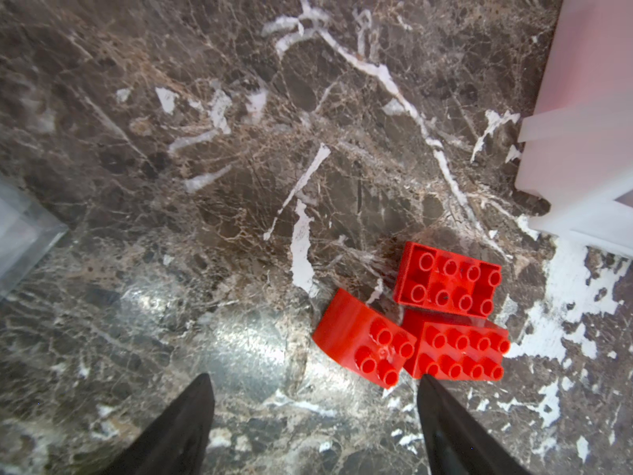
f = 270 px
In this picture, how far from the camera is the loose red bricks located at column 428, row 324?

approximately 14.9 cm

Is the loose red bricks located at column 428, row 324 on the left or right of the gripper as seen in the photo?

right

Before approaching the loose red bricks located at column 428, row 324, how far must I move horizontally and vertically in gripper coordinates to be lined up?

6.4 cm right, 2.0 cm down

